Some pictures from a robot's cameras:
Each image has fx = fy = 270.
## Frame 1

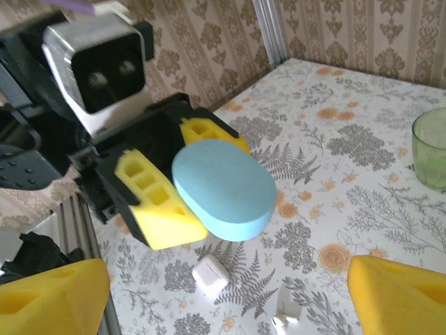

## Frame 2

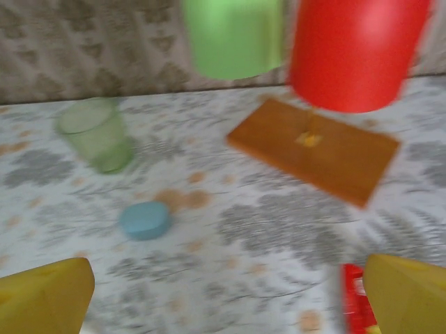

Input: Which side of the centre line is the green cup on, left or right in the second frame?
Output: Left
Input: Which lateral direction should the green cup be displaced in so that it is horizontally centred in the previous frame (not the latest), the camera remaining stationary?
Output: Left
